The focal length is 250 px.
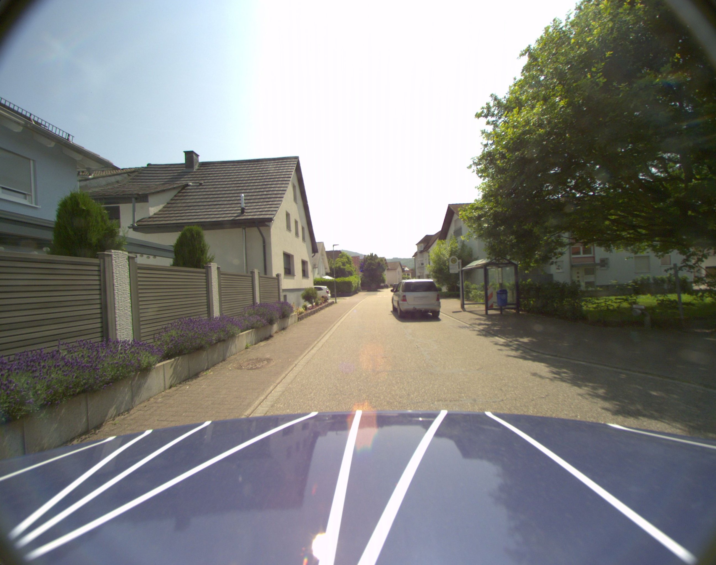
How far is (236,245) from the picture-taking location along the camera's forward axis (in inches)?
452

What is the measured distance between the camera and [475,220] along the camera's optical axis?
9.49 metres

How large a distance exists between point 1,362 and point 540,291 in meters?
13.6

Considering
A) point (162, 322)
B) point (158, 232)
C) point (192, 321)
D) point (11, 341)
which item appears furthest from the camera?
point (158, 232)

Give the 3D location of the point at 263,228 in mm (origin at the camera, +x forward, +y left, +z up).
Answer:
(11394, 4338, 2557)

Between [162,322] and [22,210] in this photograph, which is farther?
[22,210]

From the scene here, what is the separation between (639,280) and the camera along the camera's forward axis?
61.4 ft

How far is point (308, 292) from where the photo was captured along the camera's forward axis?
15.5 m

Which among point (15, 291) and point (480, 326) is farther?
point (480, 326)

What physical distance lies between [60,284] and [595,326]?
12.0 meters

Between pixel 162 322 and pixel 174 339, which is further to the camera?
pixel 162 322

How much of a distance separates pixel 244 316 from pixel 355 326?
4.41m

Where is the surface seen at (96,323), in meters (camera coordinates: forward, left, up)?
(3.49, 3.65, -0.53)

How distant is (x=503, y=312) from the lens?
12.0m

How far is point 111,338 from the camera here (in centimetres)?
367

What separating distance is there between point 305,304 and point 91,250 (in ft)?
45.7

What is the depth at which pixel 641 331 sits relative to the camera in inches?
277

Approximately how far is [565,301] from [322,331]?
8735mm

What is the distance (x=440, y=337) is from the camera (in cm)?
778

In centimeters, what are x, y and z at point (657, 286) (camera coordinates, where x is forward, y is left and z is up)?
(1862, -2208, -9)

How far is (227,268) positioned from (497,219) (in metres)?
11.4

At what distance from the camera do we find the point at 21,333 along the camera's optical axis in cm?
275

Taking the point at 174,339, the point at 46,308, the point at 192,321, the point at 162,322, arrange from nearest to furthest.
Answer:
the point at 46,308 < the point at 174,339 < the point at 162,322 < the point at 192,321
